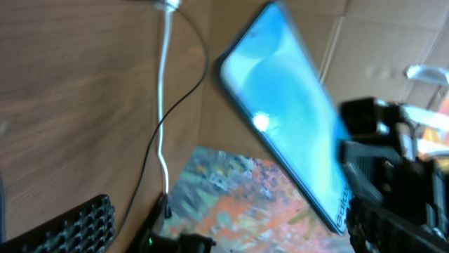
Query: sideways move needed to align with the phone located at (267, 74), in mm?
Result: 23 mm to the right
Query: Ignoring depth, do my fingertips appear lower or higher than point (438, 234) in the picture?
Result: higher
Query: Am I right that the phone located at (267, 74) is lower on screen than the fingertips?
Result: no
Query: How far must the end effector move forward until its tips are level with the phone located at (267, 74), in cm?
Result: ~5.1 cm
